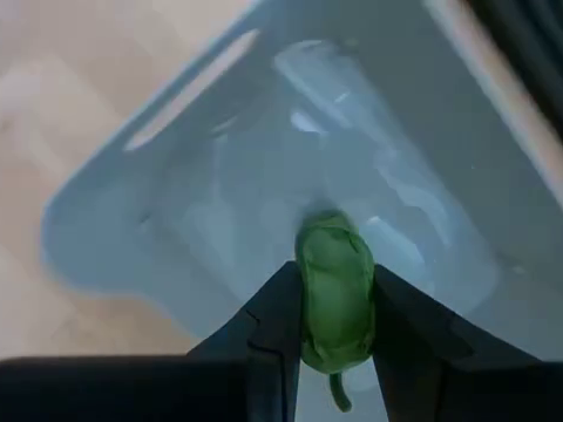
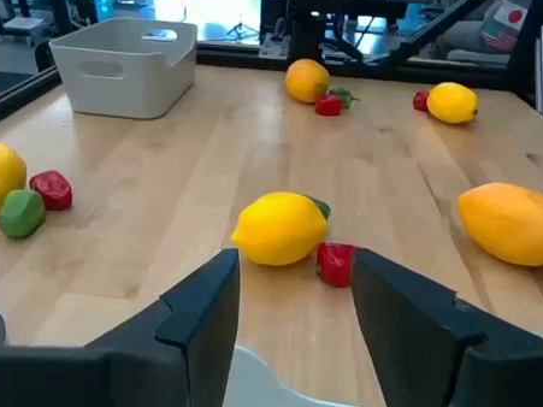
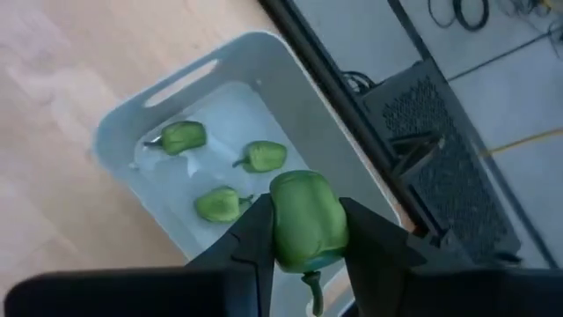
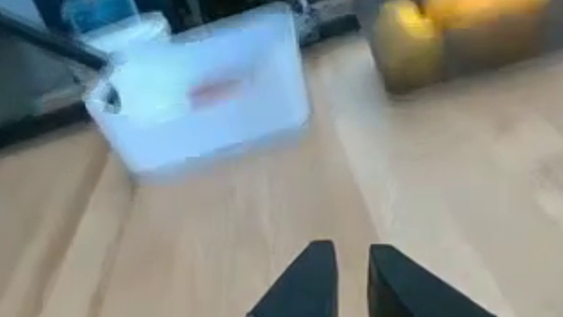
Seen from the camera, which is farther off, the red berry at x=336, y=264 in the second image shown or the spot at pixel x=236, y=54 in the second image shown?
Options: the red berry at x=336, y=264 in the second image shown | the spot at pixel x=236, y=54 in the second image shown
the spot at pixel x=236, y=54 in the second image shown
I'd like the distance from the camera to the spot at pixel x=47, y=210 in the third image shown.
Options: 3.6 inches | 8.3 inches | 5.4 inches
8.3 inches
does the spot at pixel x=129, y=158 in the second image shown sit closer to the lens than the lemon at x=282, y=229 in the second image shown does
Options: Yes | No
No
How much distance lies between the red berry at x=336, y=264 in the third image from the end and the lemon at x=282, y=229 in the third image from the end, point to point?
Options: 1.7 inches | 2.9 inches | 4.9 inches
1.7 inches
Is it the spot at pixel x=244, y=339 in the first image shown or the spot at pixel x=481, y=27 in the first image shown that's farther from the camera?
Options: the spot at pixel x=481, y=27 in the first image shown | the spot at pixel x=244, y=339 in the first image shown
the spot at pixel x=481, y=27 in the first image shown
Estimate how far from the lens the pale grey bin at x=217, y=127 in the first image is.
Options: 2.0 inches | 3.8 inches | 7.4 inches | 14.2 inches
7.4 inches
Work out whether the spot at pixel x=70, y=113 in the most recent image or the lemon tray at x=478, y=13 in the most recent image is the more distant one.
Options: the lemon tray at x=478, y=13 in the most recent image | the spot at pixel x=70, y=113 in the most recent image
the spot at pixel x=70, y=113 in the most recent image
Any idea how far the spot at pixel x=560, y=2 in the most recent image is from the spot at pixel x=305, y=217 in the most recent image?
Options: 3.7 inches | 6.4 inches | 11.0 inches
11.0 inches
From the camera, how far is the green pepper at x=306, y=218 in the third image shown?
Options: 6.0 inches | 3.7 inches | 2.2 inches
3.7 inches
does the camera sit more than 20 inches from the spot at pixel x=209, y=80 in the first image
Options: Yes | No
No
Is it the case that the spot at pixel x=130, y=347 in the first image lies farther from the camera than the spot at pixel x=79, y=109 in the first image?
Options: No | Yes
Yes
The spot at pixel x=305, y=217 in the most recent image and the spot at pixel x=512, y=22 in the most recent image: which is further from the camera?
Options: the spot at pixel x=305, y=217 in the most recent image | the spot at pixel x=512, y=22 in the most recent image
the spot at pixel x=512, y=22 in the most recent image
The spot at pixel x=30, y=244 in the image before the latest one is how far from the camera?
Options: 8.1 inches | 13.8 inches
8.1 inches
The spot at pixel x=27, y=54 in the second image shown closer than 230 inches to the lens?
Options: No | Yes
Yes
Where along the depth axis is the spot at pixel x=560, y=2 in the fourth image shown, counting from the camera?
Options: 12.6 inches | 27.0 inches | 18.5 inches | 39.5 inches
18.5 inches
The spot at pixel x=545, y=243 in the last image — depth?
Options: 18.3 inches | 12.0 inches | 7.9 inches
12.0 inches
